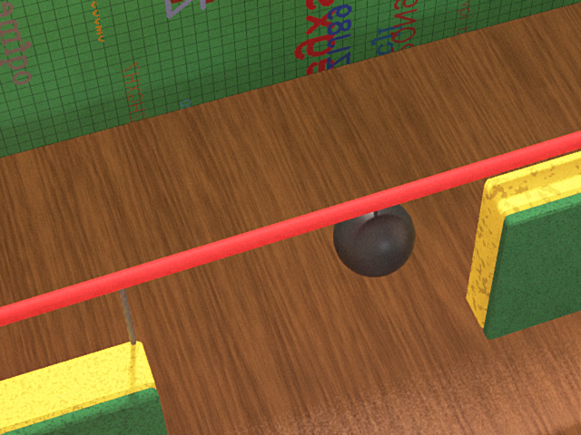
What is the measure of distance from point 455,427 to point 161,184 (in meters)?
0.23

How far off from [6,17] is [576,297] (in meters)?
0.38

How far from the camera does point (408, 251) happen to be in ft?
1.81

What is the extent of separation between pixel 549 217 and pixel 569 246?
3.1cm

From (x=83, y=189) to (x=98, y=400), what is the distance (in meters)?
0.26

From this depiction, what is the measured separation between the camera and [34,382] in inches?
21.52

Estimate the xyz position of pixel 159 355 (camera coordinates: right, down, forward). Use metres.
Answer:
(-0.072, 0.076, 0.713)

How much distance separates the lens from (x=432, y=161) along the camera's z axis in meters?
0.79

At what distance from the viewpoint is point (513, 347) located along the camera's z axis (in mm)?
712

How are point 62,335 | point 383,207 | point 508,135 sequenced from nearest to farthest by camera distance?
point 383,207 → point 62,335 → point 508,135

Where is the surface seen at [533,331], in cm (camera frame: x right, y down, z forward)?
(13.4, 6.3, 71.8)

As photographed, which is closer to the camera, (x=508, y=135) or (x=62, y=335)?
(x=62, y=335)

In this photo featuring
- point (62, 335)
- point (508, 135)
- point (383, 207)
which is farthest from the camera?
point (508, 135)

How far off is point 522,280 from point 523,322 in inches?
1.57

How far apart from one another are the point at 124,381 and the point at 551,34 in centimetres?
43.0

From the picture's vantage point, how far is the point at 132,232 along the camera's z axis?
762 millimetres

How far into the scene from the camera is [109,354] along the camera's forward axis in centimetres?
55.4

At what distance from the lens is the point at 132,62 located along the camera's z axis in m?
0.84

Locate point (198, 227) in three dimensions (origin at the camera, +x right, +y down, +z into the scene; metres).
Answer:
(-0.054, 0.006, 0.763)

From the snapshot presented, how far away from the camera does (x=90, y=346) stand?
717 millimetres

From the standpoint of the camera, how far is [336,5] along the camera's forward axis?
86.5 cm

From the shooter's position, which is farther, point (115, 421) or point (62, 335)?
point (62, 335)
